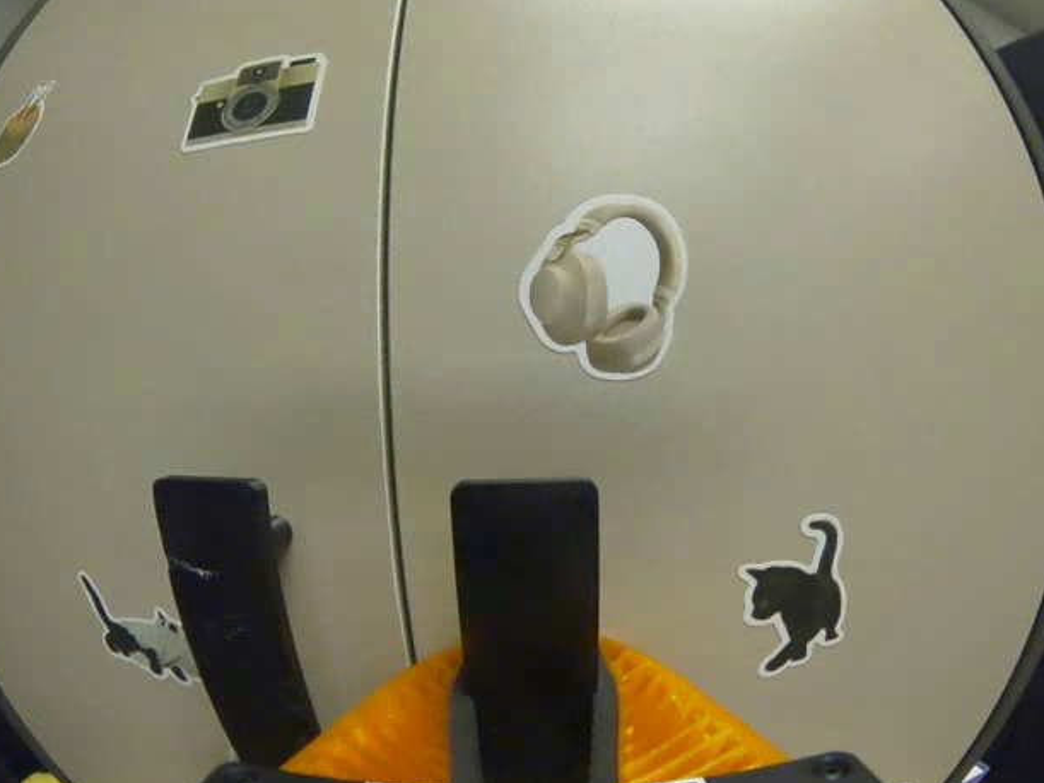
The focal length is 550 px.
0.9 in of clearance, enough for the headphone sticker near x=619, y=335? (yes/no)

No.

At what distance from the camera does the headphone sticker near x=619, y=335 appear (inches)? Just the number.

5.5

